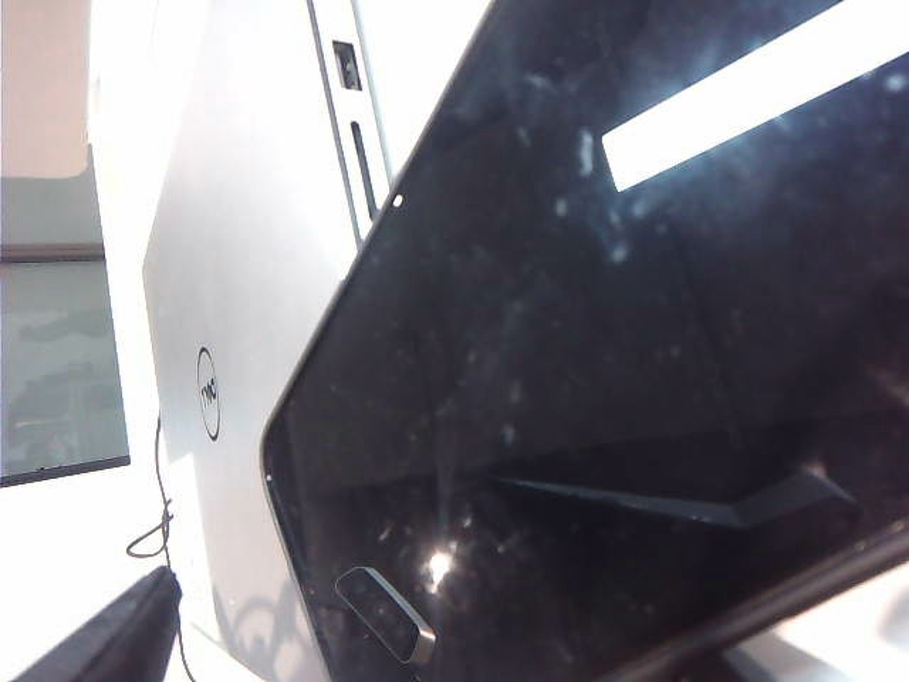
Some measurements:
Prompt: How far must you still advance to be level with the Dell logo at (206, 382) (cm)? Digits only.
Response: 16.3

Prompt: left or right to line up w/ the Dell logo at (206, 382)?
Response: left

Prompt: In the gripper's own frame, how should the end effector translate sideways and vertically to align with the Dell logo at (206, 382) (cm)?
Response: left 10.5; down 8.0

